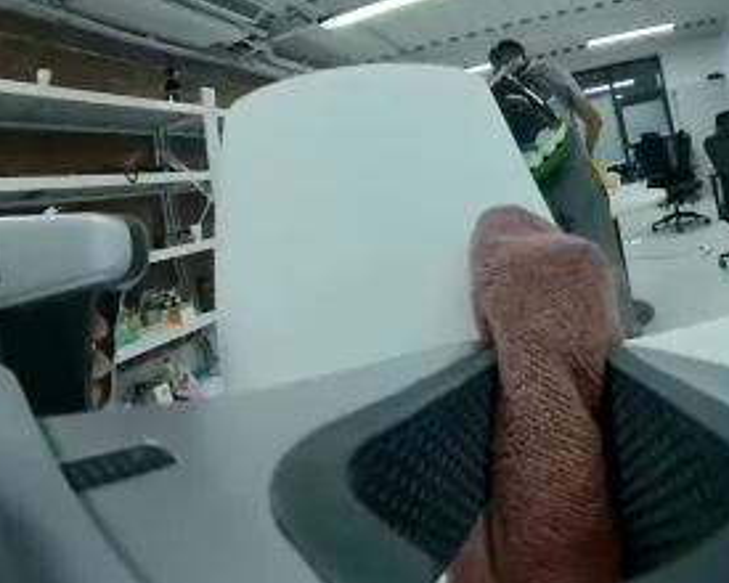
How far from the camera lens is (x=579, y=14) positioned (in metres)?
3.42

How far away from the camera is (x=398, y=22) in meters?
3.69

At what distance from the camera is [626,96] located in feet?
11.94

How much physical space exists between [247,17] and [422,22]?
6.187ft

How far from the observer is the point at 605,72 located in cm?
366.4

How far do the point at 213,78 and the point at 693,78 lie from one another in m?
5.37

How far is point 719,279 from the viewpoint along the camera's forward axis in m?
1.98

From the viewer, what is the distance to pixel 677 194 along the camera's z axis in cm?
327.7

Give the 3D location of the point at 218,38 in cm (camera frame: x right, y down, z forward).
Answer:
(-143.5, -201.2, 324.2)

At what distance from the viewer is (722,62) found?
285.8 cm

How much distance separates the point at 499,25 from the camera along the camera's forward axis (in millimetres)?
3845

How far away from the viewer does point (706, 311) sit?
5.791 feet

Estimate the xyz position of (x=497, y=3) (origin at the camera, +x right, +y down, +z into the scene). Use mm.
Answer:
(1142, -2891, 3253)

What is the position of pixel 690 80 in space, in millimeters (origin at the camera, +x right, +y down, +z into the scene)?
(3721, -2337, 3168)
